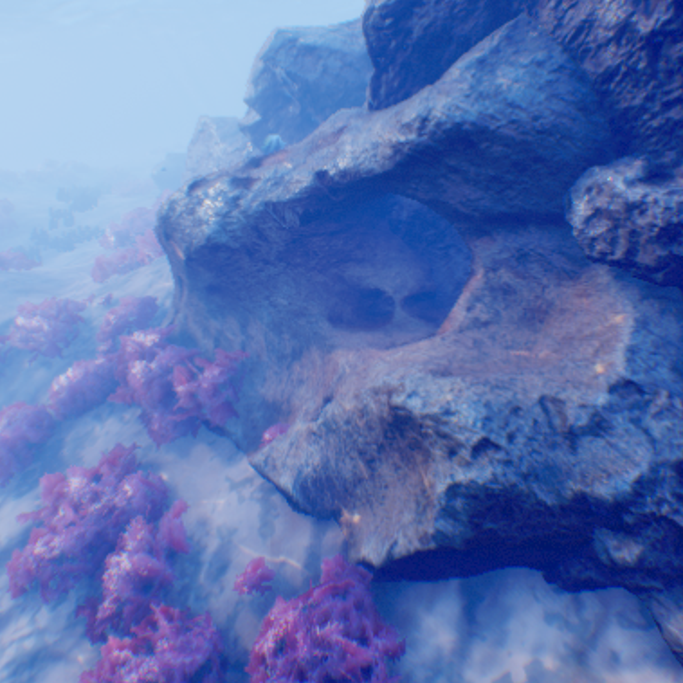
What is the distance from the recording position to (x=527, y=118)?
18.9ft

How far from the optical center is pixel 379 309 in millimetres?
8863

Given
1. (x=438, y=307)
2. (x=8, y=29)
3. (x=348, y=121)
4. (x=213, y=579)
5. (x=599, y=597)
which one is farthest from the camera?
(x=8, y=29)

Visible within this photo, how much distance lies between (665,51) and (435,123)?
2233 millimetres

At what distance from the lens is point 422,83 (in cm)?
736

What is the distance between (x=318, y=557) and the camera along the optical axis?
6.71 metres

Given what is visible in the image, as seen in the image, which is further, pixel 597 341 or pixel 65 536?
pixel 65 536

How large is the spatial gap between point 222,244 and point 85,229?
740 inches

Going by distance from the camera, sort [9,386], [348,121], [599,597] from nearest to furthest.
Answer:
1. [599,597]
2. [348,121]
3. [9,386]

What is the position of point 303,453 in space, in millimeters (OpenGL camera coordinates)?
(-469, -1275, -7204)

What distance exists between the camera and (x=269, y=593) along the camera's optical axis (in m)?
6.61

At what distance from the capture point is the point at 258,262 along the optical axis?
28.1ft

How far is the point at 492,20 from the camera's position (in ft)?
20.6

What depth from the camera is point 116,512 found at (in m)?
7.72

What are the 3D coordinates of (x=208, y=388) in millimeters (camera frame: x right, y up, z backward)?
(-2000, -635, -8732)

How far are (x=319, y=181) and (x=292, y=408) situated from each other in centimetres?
316

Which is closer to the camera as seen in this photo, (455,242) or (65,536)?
(65,536)

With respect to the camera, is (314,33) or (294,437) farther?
(314,33)

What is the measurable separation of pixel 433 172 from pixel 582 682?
492cm

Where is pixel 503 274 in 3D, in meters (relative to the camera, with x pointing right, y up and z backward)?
(1.90, 0.83, -6.83)

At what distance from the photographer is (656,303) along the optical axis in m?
5.62

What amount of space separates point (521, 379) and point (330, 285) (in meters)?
4.00

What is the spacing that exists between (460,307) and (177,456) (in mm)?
4661
